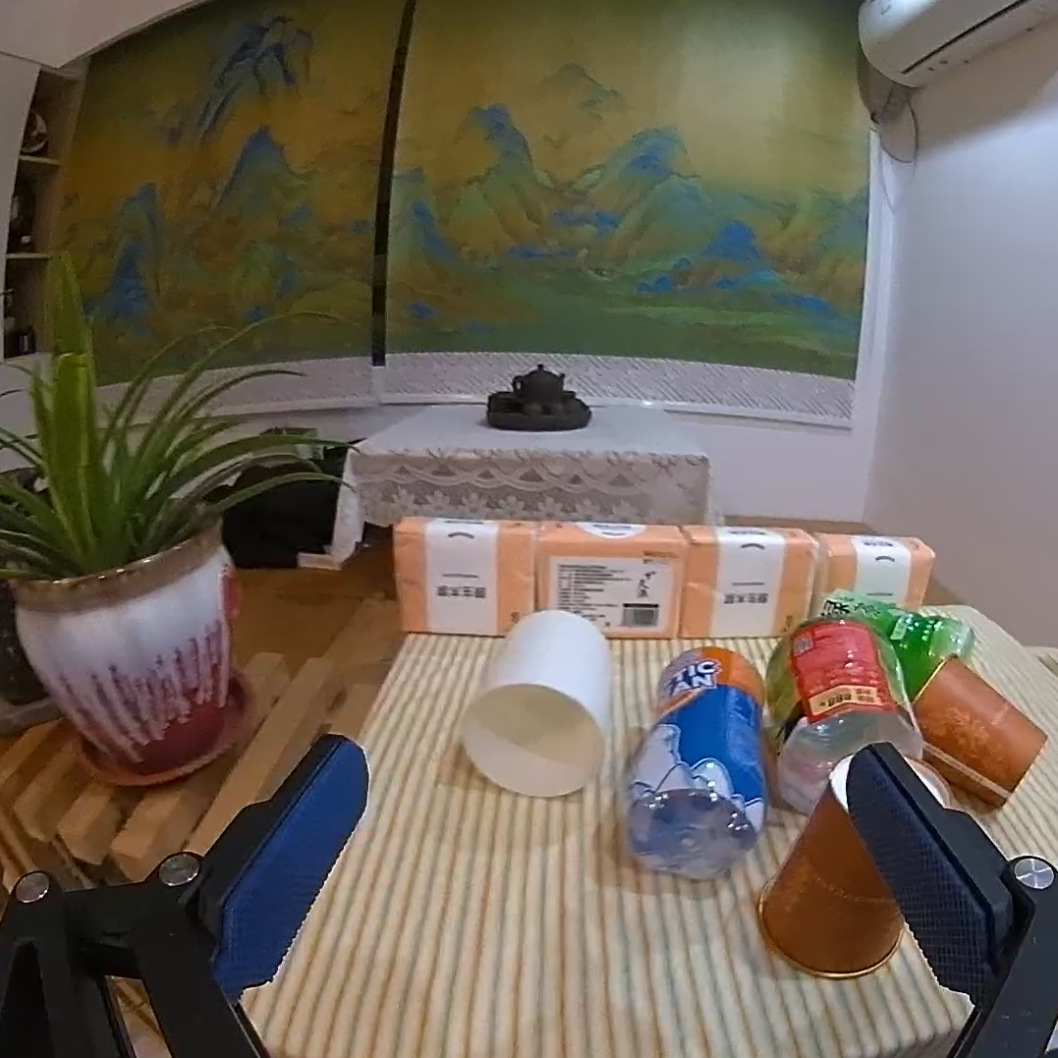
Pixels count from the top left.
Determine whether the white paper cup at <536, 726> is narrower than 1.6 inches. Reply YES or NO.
NO
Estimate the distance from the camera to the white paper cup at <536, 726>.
11.9 inches
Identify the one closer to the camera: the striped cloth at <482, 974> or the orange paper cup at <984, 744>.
the striped cloth
